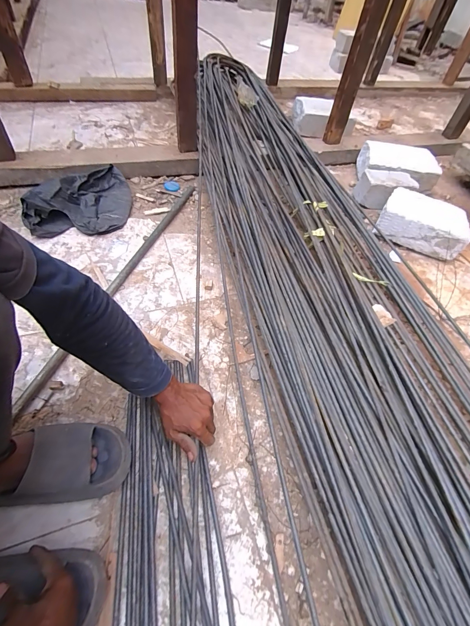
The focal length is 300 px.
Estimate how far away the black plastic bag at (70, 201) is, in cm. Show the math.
Opposite edges: (22, 221), (132, 194)
Actual size: about 35.0 cm
Apparent size = sqrt((132 - 22)^2 + (221 - 194)^2) = 113 px
Distance = focal length * actual size / apparent size = 300 * 35.0 / 113 = 92.9 cm
